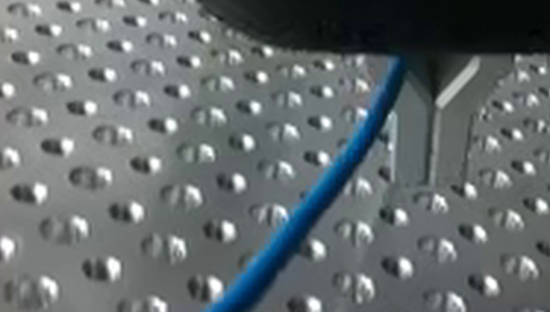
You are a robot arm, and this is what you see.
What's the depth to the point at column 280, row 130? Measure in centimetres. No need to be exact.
About 24 cm from the camera.
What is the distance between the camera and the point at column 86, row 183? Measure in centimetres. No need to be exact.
About 20 cm from the camera.
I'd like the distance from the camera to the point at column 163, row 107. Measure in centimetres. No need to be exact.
24 cm from the camera.
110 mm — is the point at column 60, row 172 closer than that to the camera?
no
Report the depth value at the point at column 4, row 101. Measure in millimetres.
It's about 223 mm away.
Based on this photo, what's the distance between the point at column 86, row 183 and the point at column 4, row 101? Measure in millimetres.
Roughly 36 mm.
